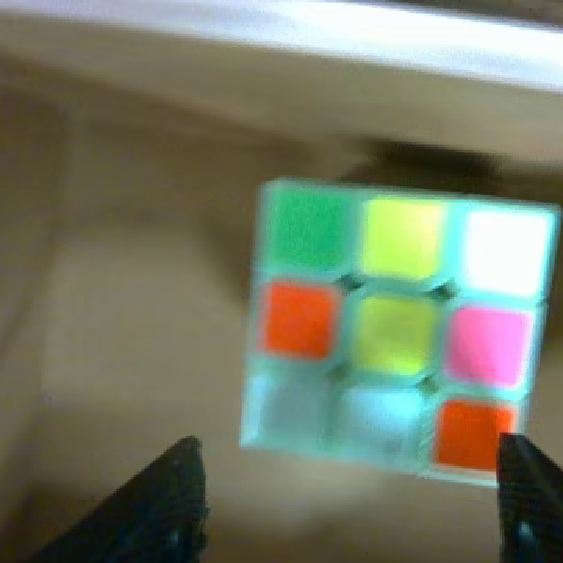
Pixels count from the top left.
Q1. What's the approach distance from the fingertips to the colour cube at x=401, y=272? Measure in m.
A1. 0.018

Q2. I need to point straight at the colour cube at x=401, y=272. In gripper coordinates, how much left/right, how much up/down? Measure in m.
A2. right: 0.013; up: 0.031

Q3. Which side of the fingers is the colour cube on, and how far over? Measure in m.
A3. right: 0.013

